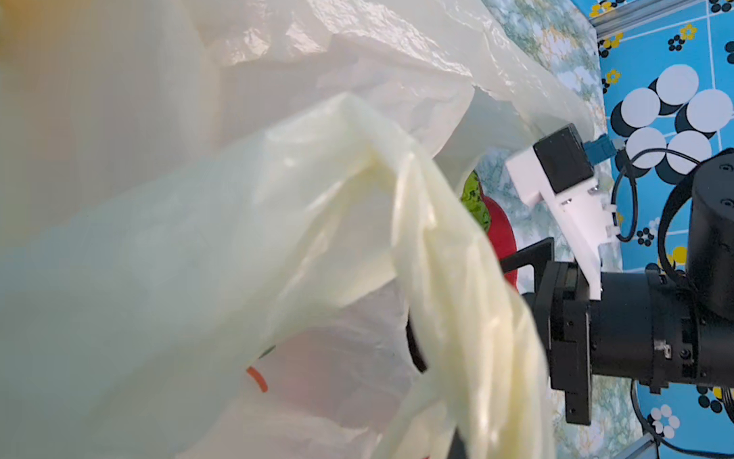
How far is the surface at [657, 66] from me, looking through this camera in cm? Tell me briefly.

74.9 centimeters, roughly.

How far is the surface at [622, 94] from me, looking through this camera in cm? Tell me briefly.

79.9 centimeters, roughly.

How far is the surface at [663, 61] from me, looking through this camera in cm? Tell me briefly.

74.0 centimeters, roughly.

